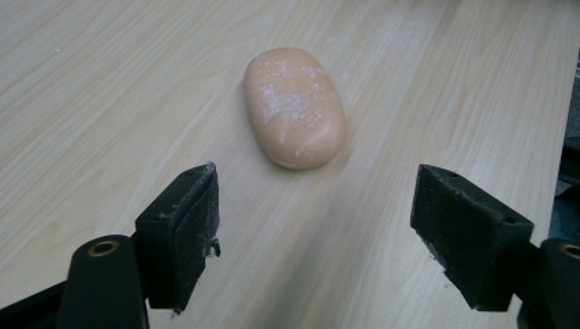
1. Pick the nearer of the point at (326, 113) and the point at (70, 61).
A. the point at (326, 113) B. the point at (70, 61)
A
2. Please determine whether the point at (121, 254) is closer to the camera than the point at (218, 54).
A. No B. Yes
B
3. How far into the scene is the point at (167, 143), counting from the camera?
A. 19.8 centimeters B. 13.7 centimeters
A
4. Kindly provide the distance between the point at (218, 54) and the point at (70, 61).
A. 23.5 centimeters B. 11.7 centimeters
B
5. depth from camera for the point at (248, 228)
A. 6.7 centimeters B. 27.7 centimeters C. 10.7 centimeters D. 17.2 centimeters
D
6. The point at (378, 207) closer than 44 centimeters to the lens?
A. Yes B. No
A
7. How far is the point at (121, 254) from the point at (248, 228)?
A. 11.2 centimeters B. 5.3 centimeters
A
8. In three-dimensional space, how far apart are the point at (167, 143) and the point at (378, 207)?
A. 46.4 centimeters B. 14.2 centimeters C. 25.7 centimeters
B
